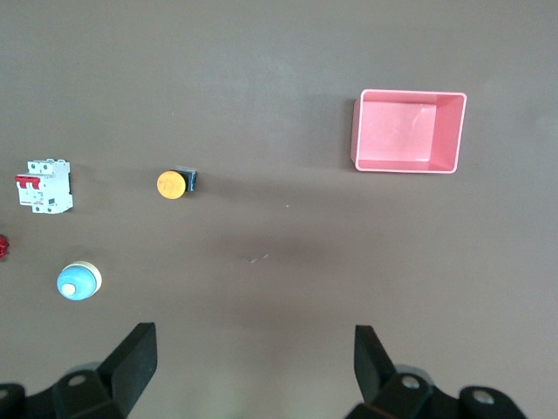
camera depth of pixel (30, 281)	58 centimeters
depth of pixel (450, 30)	50 centimeters
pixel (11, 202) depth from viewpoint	55 centimeters
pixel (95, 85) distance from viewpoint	51 centimeters
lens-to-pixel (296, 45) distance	50 centimeters
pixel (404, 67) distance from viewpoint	51 centimeters
